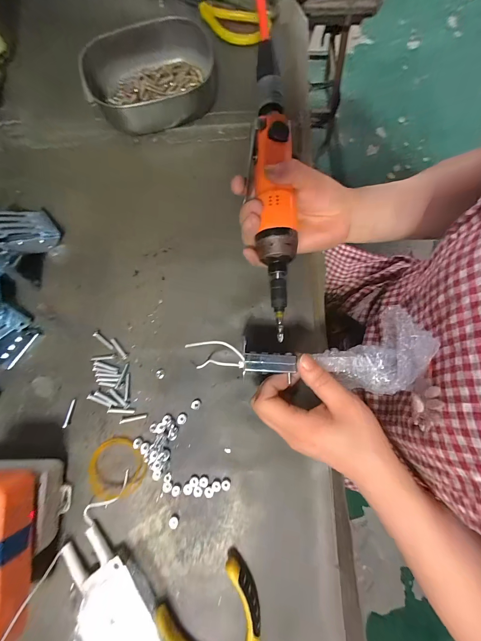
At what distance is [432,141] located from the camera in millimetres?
1202

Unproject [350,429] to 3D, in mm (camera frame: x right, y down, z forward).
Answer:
(85, 84, 194)

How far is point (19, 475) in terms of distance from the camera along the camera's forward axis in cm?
21.6

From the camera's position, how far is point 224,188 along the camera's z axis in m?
0.33

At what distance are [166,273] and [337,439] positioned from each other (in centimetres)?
24.2

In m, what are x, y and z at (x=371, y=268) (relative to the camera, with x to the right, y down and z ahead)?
(0.214, -0.085, 0.413)

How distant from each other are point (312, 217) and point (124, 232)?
0.743 feet

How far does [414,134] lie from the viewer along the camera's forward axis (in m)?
1.20

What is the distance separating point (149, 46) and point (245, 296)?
13.77 inches

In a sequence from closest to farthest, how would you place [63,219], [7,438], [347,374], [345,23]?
[347,374] < [7,438] < [63,219] < [345,23]

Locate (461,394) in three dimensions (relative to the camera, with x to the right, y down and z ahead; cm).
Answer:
(14.3, 4.8, 16.3)

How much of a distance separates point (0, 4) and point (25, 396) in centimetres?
52.3

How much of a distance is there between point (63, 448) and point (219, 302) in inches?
8.82

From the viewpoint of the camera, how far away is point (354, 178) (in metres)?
1.23

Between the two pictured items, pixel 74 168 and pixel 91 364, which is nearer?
pixel 91 364

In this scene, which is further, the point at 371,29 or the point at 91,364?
the point at 371,29

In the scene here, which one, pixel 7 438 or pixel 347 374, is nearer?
pixel 347 374

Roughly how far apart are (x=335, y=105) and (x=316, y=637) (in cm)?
164.3

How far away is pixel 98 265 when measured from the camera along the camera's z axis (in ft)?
1.00

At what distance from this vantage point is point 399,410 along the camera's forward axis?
232mm

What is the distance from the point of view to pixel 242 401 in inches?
10.67

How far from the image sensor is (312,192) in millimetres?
238

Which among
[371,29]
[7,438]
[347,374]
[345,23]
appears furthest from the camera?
[371,29]
